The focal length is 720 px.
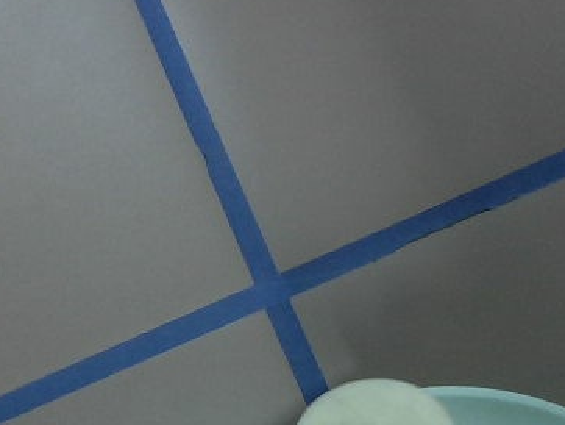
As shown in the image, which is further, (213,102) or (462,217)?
(213,102)

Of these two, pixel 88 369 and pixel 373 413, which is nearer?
pixel 373 413

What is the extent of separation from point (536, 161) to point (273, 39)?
0.370 ft

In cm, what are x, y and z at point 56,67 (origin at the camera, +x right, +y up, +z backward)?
(-9.0, 5.7, -29.9)

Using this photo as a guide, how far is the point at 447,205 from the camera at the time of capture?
0.891 feet

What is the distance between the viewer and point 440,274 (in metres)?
0.267

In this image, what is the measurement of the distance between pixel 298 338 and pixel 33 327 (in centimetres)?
10.2

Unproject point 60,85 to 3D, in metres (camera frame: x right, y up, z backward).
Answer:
(-0.089, 0.050, -0.298)

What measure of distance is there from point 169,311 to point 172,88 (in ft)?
0.289

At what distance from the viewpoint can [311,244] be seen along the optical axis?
0.274 metres

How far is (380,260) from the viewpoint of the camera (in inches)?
10.63

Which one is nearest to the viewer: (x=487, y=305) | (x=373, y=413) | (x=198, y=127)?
(x=373, y=413)

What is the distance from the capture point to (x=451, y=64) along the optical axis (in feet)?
0.932

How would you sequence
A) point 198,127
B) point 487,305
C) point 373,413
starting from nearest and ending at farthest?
point 373,413
point 487,305
point 198,127

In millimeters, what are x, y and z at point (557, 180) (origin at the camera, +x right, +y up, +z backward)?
(104, 12, -270)

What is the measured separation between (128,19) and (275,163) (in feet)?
0.278

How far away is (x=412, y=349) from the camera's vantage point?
0.261m

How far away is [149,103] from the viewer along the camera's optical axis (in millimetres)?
292

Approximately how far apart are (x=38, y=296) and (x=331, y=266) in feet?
0.372

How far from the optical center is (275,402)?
0.861ft

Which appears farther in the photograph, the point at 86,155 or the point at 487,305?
the point at 86,155

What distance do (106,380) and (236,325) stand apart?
5.3 centimetres

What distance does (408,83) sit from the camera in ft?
0.932
